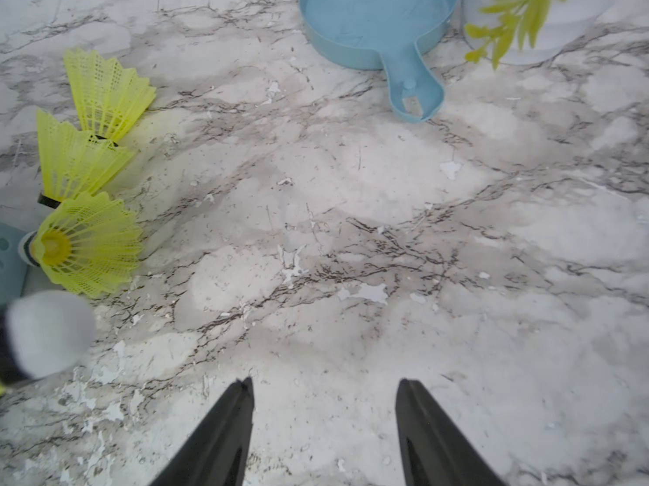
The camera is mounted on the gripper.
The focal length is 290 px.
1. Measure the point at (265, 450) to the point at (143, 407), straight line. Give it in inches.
around 3.3 in
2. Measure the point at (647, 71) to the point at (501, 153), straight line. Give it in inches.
around 5.5 in
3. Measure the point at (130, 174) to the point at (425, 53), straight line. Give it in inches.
around 10.6 in
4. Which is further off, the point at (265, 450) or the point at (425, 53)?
the point at (425, 53)
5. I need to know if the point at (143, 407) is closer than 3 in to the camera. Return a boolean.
false
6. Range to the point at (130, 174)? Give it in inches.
around 9.5 in
